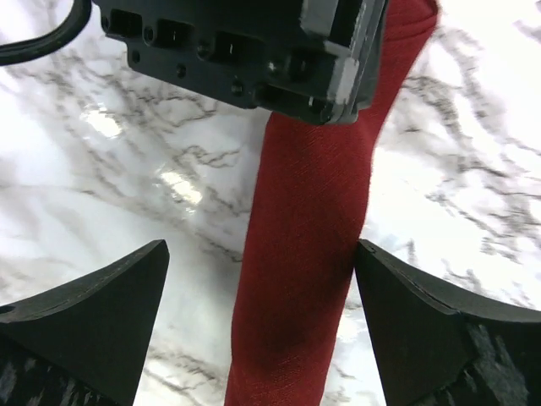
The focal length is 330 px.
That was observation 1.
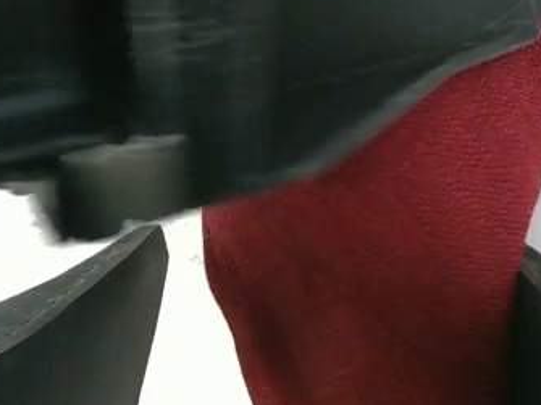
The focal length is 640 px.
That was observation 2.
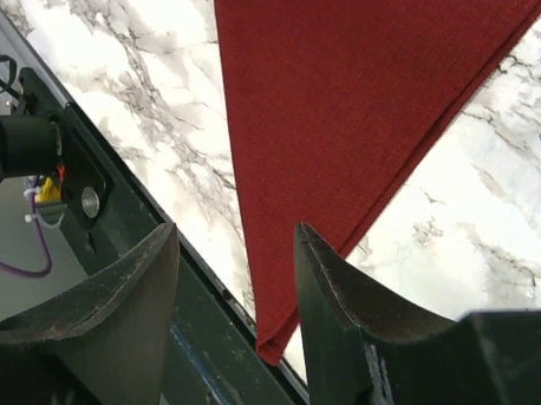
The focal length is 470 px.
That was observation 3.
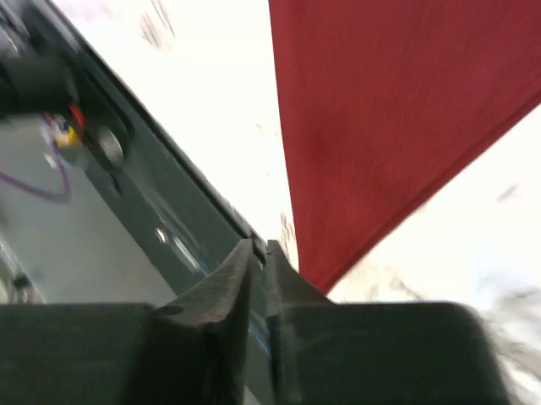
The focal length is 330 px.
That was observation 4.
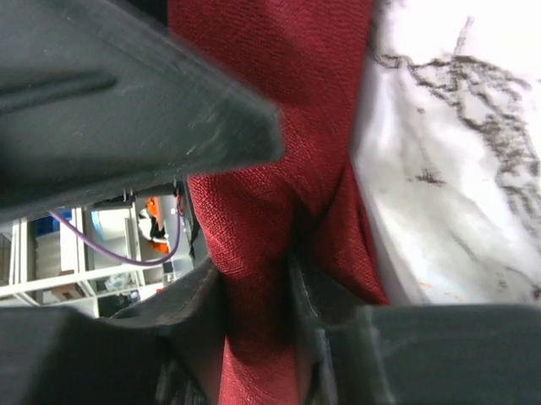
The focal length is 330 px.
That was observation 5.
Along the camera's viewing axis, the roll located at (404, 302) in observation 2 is 116 millimeters out.
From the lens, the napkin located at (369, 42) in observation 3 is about 253 millimeters away.
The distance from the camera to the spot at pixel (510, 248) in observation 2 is 115 millimeters.
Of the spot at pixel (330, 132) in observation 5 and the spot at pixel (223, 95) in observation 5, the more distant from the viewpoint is the spot at pixel (330, 132) in observation 5.
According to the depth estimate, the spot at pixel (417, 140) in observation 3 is 244 millimeters from the camera.
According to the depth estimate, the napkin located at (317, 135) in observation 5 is 98 millimeters from the camera.
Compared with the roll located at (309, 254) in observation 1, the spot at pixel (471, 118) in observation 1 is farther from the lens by 32 millimeters.
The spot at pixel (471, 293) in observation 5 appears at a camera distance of 73 millimeters.
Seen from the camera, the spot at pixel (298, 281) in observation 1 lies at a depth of 142 millimeters.
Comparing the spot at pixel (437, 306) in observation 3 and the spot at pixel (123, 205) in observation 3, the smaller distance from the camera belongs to the spot at pixel (437, 306) in observation 3.
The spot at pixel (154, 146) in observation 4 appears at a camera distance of 297 millimeters.
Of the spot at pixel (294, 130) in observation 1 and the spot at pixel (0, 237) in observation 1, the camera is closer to the spot at pixel (294, 130) in observation 1.
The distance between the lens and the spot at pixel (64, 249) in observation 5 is 1838 millimeters.
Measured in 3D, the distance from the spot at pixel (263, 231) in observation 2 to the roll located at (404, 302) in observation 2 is 30 millimeters.
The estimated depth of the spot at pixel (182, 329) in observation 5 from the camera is 63 millimeters.
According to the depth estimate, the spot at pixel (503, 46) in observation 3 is 213 millimeters from the camera.
